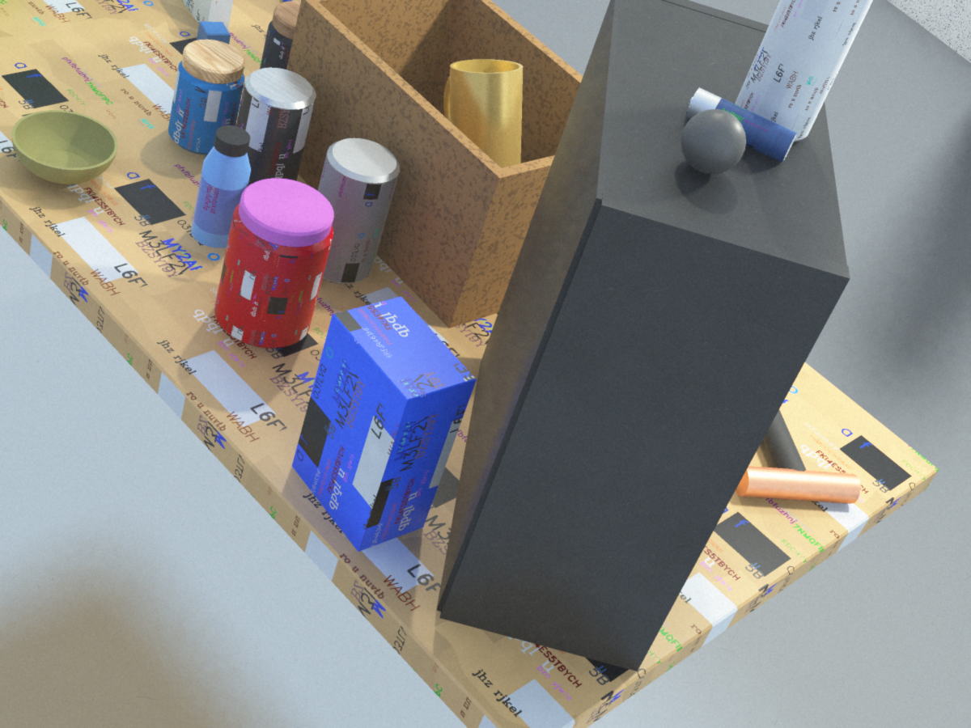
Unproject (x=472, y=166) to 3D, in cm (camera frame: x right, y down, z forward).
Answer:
(-1.1, -17.0, 129.7)

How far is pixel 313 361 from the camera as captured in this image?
129.6cm

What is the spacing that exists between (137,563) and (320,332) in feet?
2.303

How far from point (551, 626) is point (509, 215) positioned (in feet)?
1.270

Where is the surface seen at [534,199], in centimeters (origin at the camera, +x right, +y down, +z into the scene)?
(4.3, -14.6, 133.1)

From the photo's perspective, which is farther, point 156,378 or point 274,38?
point 274,38

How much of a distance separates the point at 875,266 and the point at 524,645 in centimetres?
199.1

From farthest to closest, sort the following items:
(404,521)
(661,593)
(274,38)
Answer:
1. (274,38)
2. (404,521)
3. (661,593)

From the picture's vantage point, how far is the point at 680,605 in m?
1.197

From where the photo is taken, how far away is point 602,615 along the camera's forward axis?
109.9 cm

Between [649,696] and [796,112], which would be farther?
[649,696]

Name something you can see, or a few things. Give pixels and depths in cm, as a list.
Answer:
- jar (205,94): 142.9 cm

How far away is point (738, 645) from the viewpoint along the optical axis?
6.809ft

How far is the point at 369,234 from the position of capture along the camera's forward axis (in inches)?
53.29

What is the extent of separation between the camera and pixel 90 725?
171.0 cm

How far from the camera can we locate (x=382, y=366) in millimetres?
1065

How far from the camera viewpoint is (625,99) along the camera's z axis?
985 millimetres

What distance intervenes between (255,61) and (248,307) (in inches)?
18.66
